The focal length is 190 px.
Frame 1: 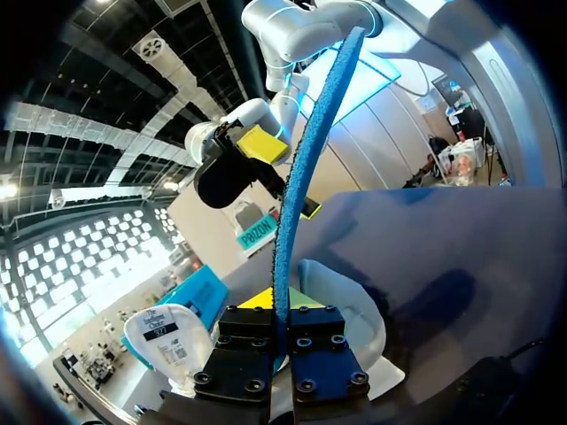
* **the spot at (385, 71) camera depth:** 1.2 m
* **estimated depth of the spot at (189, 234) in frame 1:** 2.5 m
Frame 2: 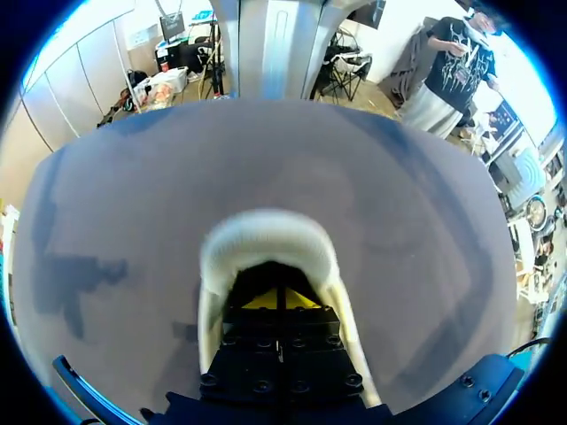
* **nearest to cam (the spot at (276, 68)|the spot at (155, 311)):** The spot at (155, 311)
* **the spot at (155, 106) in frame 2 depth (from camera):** 1.3 m
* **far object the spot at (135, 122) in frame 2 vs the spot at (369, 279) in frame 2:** The spot at (135, 122) in frame 2
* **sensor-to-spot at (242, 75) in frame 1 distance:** 4.3 m
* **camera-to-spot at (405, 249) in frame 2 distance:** 0.2 m
